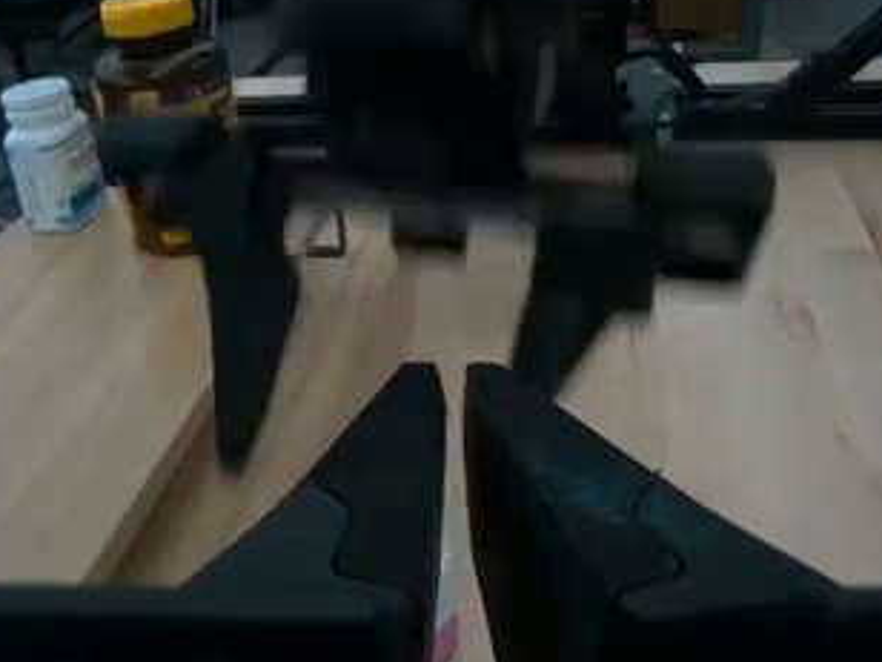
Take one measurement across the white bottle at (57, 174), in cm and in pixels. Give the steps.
True size ≈ 9.0 cm
Edge pixels: (34, 82), (71, 230)
Size in the image = √((71 - 34)² + (230 - 82)²) = 153 px
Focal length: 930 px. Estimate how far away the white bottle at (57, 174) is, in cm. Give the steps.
Depth = focal length × true size / size in the image = 930 × 9.0 / 153 = 54.7 cm
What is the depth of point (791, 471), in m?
0.389
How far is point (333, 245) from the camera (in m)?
0.616
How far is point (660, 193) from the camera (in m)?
0.229
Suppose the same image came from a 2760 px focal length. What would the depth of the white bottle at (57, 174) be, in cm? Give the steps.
Depth = focal length × true size / size in the image = 2760 × 9.0 / 153 = 162.4 cm
